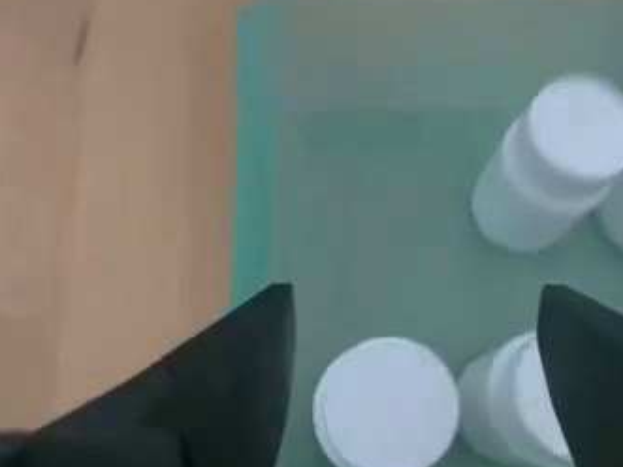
**Question:** If the round cap at pixel (384, 413) got shoved away from the bottle at pixel (569, 145), would it move to the right from the camera's view?
**Answer:** no

**Question:** To slide the round cap at pixel (384, 413) away from the bottle at pixel (569, 145), which way do I push it, left or right, from the camera's view?
**Answer:** left

